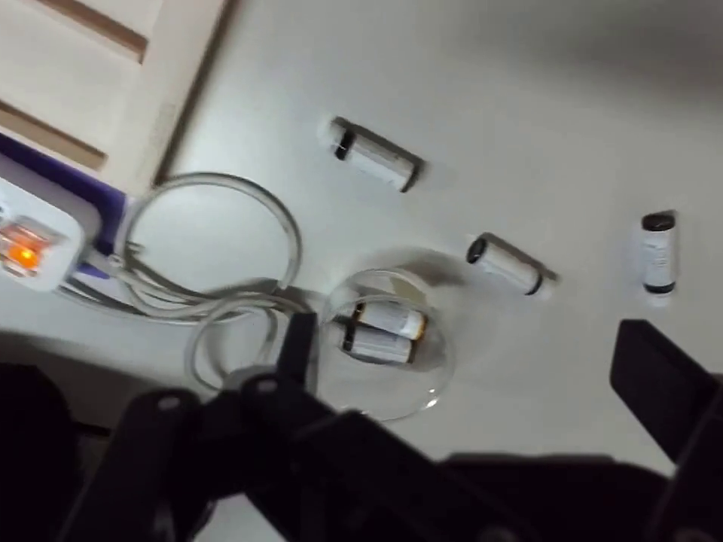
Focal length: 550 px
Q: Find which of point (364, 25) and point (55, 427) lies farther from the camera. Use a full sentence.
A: Of point (364, 25) and point (55, 427), the more distant from the viewpoint is point (55, 427).
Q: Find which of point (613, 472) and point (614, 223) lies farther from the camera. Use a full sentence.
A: Of point (613, 472) and point (614, 223), the more distant from the viewpoint is point (614, 223).
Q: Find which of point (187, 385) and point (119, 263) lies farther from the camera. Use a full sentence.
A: Of point (187, 385) and point (119, 263), the more distant from the viewpoint is point (187, 385).
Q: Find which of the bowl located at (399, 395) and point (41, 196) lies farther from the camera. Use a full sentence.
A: Of the bowl located at (399, 395) and point (41, 196), the more distant from the viewpoint is the bowl located at (399, 395).
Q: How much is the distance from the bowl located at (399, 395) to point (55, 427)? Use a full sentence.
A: Point (55, 427) lies at a distance from the bowl located at (399, 395) of about 0.311 m.
